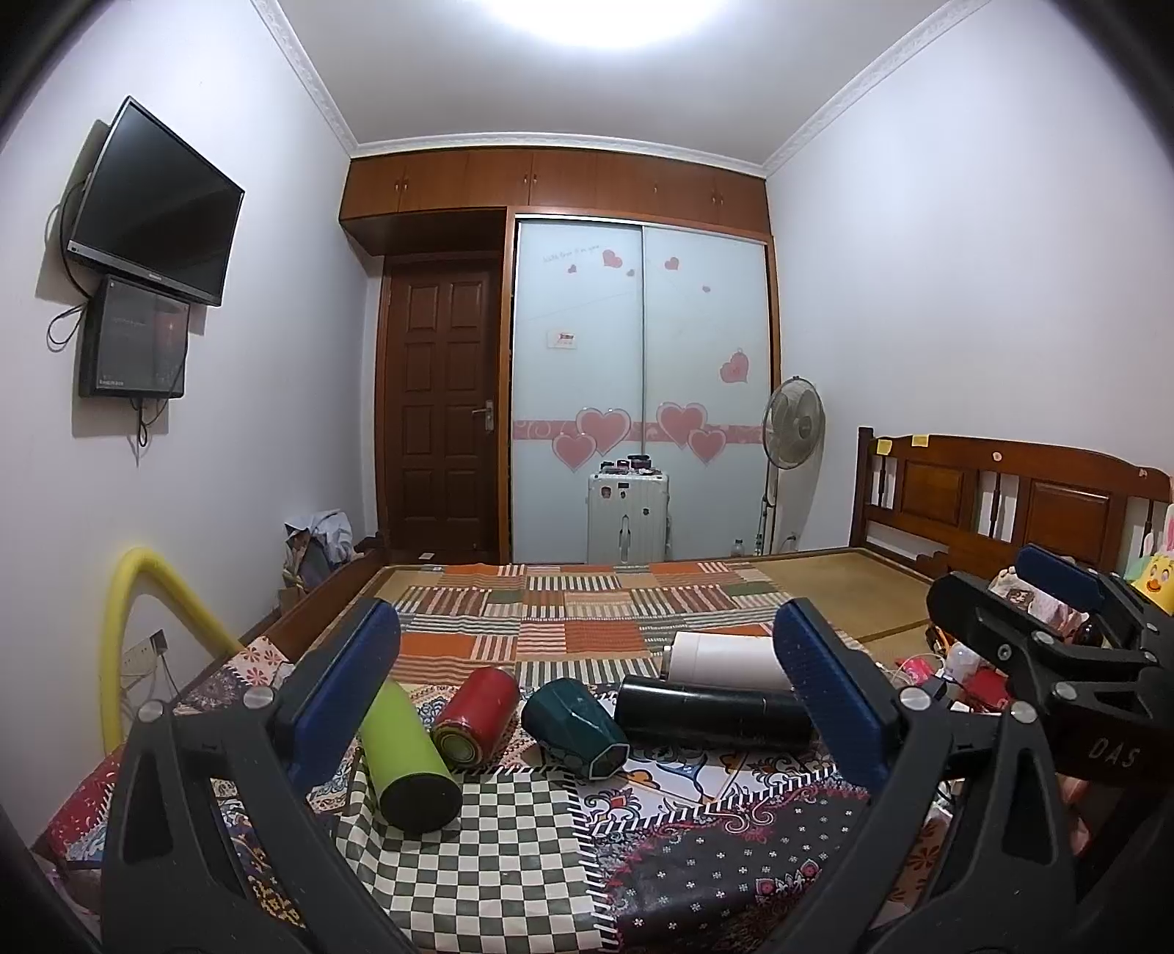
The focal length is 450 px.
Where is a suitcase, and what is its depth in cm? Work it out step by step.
Position in the image: (628, 514)
Edge pixels: (587, 518), (667, 519)
Span in pixels = sqrt((667 - 587)**2 + (519 - 518)**2) = 80 px
Real span ~ 36.2 cm
Depth = focal length * real span / span in pixels = 450 * 36.2 / 80 = 203.6 cm
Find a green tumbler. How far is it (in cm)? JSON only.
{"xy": [408, 756], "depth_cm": 26.8}
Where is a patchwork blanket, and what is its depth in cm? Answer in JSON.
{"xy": [580, 610], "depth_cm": 117.5}
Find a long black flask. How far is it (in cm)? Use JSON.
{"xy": [712, 712], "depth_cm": 35.2}
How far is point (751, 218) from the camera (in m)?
2.300
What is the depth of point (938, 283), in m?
1.141
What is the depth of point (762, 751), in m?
0.349
